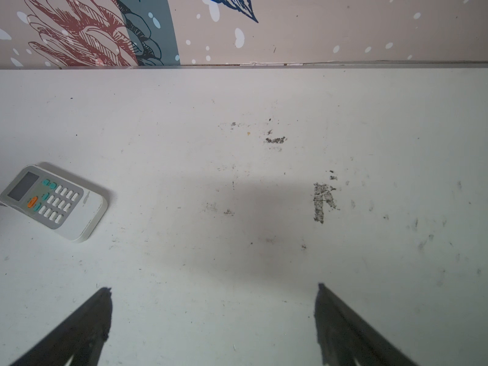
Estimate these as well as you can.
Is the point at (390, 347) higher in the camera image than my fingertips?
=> no
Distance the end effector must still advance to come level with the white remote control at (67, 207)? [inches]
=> 5.5 in
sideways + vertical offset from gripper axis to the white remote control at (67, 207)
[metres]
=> 0.167 m to the left, then 0.046 m down
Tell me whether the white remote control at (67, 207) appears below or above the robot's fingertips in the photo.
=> above
